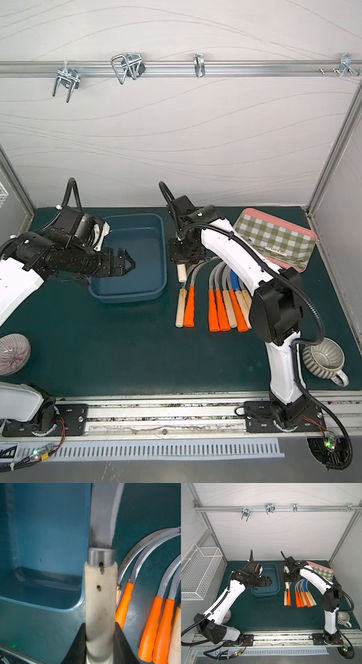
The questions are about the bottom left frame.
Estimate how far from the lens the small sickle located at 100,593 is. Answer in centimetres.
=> 6.1 cm
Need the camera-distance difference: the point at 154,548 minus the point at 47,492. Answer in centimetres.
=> -3.8 cm
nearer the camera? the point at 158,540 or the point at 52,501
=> The point at 158,540
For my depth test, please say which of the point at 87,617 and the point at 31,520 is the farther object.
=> The point at 31,520
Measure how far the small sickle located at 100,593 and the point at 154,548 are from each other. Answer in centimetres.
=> 19.5 cm
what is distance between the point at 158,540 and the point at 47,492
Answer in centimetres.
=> 26.4 cm
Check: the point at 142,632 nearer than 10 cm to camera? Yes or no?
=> No
